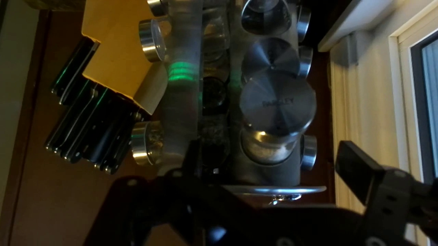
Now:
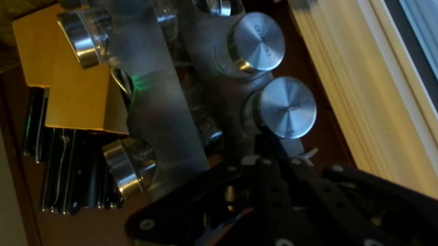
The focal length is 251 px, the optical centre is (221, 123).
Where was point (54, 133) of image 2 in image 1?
[86, 84]
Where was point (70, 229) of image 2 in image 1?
[54, 176]
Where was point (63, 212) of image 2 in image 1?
[65, 157]
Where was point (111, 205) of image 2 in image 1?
[106, 169]
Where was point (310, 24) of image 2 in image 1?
[343, 82]
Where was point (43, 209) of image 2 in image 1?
[46, 147]
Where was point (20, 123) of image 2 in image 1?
[50, 62]
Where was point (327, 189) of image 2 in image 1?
on the gripper
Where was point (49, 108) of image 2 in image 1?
[92, 60]
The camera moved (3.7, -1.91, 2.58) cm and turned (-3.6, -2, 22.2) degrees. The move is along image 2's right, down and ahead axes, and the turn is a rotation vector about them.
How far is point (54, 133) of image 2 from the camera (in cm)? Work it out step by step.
Match in image 1: (86, 84)
Lens distortion: small
With the camera's turn undone = (86, 84) rotated by (3.6, 2, -22.2) degrees = (89, 121)
Parallax in x = 89 - 54 = 35 px
Pixels from centre = 89 - 221 = -132 px
Depth = (focal length * move right - pixels from centre * move ahead) / parallax = (251 * 3.7 - (-132) * 2.58) / 35 = (928.7 - (-340.56)) / 35 = 1269.26 / 35 = 36.3 cm
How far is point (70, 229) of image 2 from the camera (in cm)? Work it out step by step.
Match in image 1: (54, 176)
Lens distortion: small
With the camera's turn undone = (54, 176) rotated by (3.6, 2, -22.2) degrees = (97, 214)
Parallax in x = 97 - 70 = 27 px
Pixels from centre = 97 - 221 = -124 px
Depth = (focal length * move right - pixels from centre * move ahead) / parallax = (251 * 3.7 - (-124) * 2.58) / 27 = (928.7 - (-319.92)) / 27 = 1248.62 / 27 = 46.2 cm
